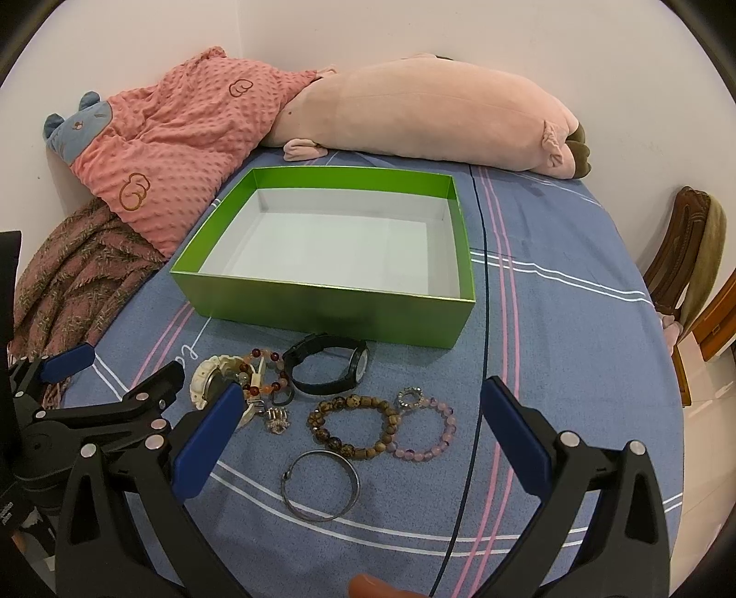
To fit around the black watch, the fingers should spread 72 mm.
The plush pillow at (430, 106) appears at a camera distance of 412 mm.
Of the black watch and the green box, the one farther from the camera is the green box.
